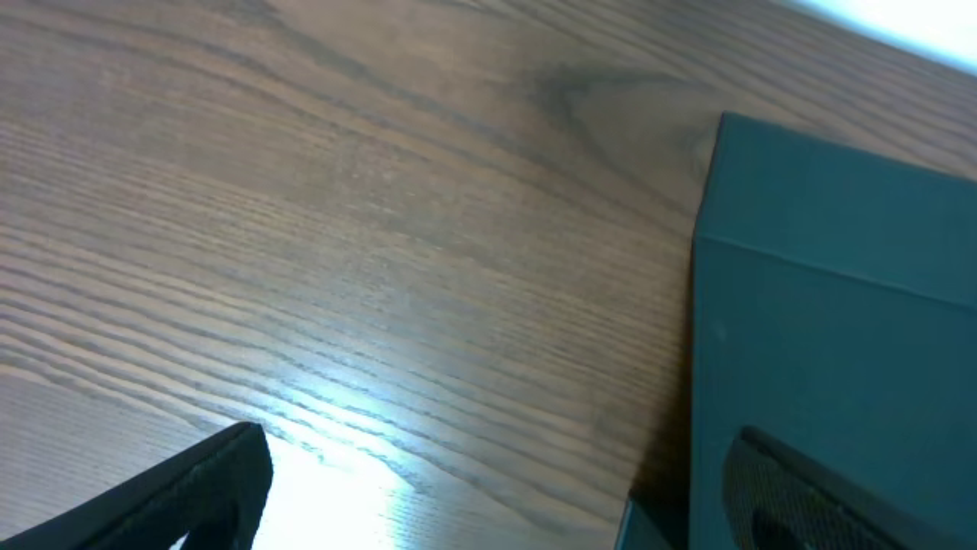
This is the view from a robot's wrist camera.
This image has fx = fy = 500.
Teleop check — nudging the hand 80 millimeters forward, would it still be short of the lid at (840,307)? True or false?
True.
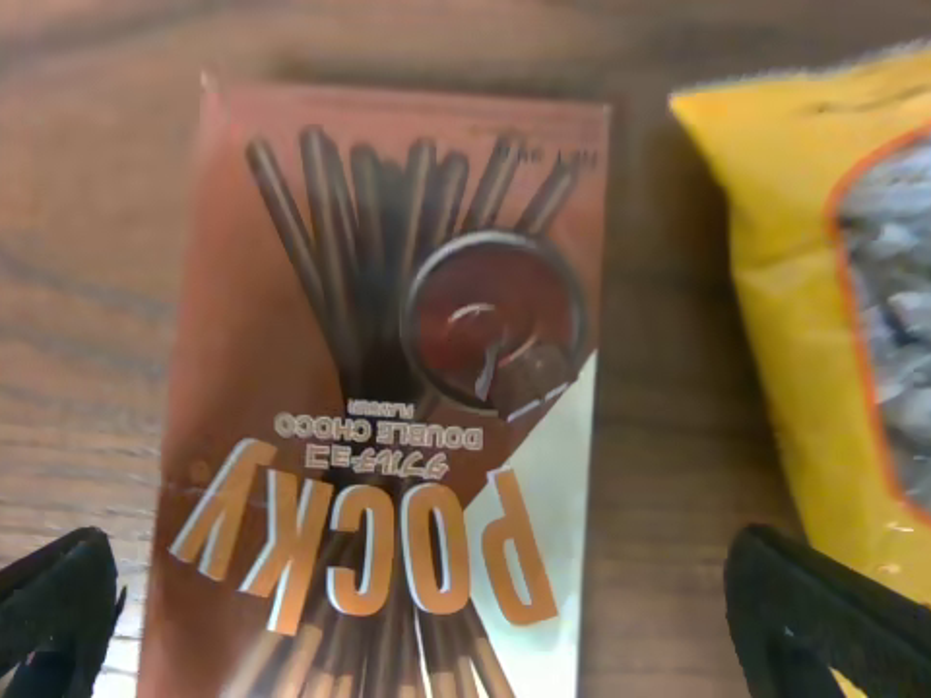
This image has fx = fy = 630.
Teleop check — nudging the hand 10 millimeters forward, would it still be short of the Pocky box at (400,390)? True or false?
True.
